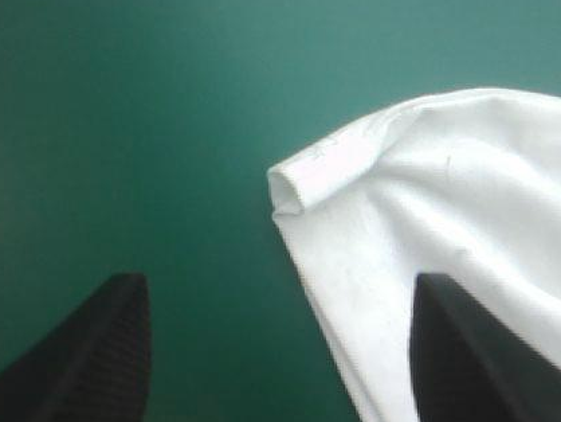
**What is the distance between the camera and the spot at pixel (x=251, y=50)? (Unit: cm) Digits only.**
22.2

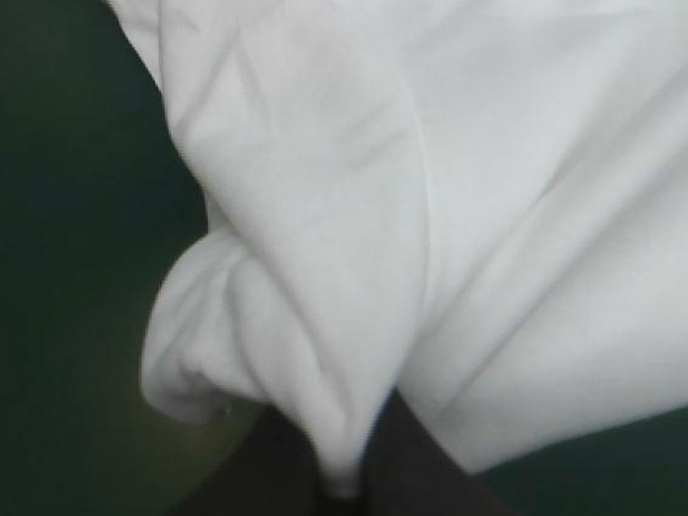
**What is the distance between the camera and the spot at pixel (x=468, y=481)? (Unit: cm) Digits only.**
7.6

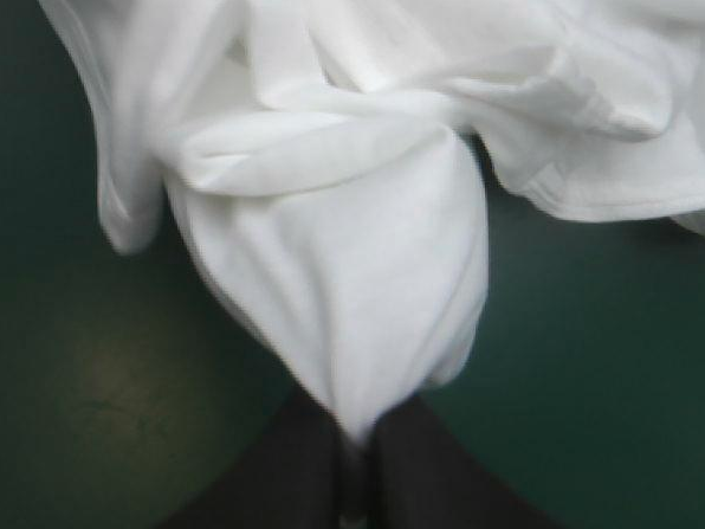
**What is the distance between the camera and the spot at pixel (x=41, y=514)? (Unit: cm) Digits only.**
25.5

